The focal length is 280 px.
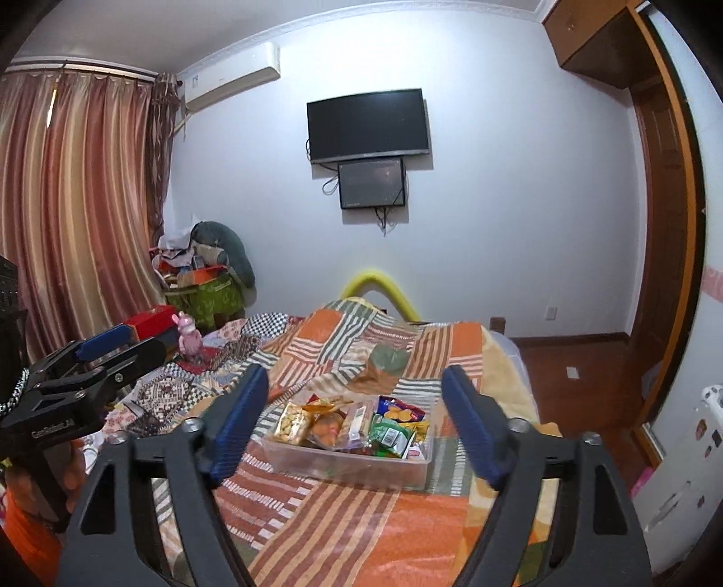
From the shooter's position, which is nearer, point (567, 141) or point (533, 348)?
point (567, 141)

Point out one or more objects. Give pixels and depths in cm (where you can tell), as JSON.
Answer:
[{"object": "blue cracker pack", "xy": [400, 411], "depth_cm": 43.9}, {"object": "yellow nut bag", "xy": [292, 422], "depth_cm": 40.7}, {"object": "wooden floor", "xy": [583, 398], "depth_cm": 110.1}, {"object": "clear plastic bin", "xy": [289, 458]}, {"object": "green packet", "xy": [390, 436], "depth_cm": 34.9}]

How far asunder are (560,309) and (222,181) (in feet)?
8.72

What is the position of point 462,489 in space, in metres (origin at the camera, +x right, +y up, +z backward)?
(0.157, -0.275, -0.314)

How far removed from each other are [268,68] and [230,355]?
1835 millimetres

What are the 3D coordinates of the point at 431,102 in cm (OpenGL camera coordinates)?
(47.9, 122.0, -136.1)

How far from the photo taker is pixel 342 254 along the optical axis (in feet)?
5.97

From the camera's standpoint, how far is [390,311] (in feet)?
6.11

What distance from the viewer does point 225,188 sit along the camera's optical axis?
183.6 cm

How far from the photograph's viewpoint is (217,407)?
0.09m

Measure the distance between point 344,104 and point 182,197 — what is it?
152.2cm

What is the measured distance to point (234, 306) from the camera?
192.8 cm

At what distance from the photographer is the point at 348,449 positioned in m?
0.35

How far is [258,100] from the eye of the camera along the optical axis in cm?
156.5

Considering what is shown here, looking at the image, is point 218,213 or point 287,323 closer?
point 287,323

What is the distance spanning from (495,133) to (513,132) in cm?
12.4

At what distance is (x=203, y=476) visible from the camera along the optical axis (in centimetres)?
6.2

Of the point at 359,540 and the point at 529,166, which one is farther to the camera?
the point at 529,166
